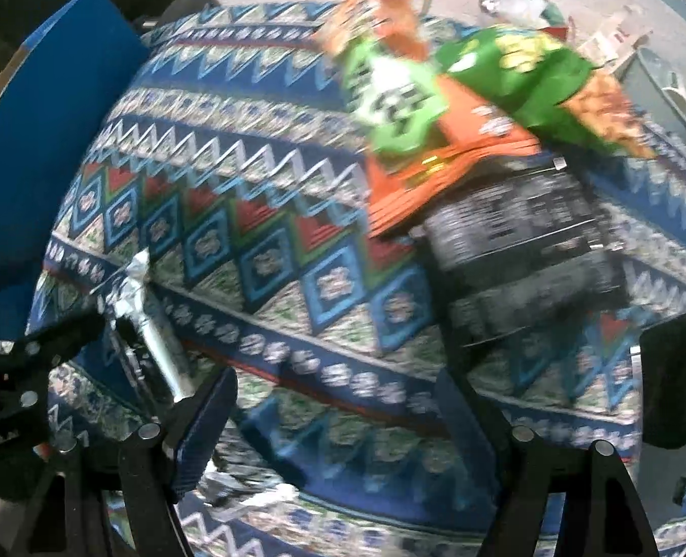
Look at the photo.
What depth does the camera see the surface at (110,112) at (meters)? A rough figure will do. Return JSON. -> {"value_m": 0.19}
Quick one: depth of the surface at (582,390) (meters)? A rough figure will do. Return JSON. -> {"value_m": 0.13}
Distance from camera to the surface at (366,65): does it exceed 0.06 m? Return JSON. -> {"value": true}
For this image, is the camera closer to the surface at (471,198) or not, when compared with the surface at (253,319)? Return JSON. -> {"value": true}
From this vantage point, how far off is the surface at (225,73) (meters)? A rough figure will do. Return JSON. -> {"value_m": 0.18}
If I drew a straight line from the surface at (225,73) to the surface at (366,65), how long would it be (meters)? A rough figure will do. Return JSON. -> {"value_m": 0.12}
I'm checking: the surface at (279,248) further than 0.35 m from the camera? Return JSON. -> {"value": false}
